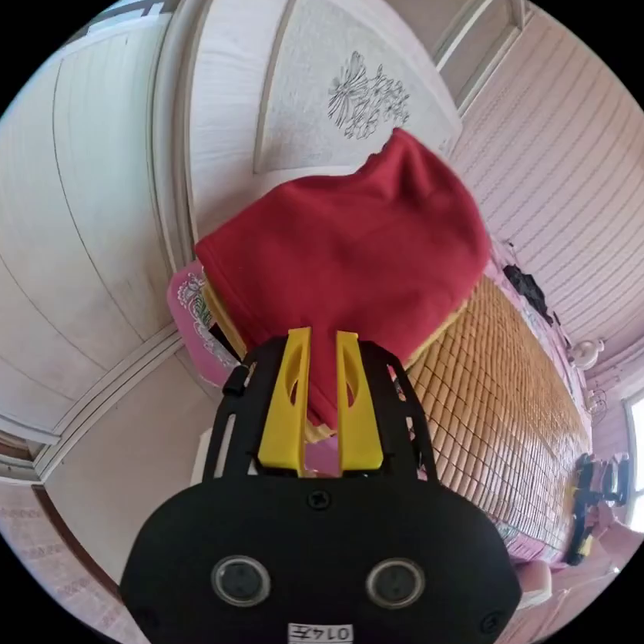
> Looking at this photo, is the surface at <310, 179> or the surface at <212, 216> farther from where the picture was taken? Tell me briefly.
the surface at <212, 216>
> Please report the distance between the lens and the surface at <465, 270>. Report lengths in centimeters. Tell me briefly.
The surface at <465, 270> sits about 24.9 cm away.
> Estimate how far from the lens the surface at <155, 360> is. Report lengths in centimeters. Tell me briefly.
75.5 cm.
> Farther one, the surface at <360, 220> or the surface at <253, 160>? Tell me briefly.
I'd go with the surface at <253, 160>.
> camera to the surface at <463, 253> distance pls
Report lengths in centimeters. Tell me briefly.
Around 24.5 cm.
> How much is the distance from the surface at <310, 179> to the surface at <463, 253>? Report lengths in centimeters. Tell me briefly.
Estimated: 22.1 cm.
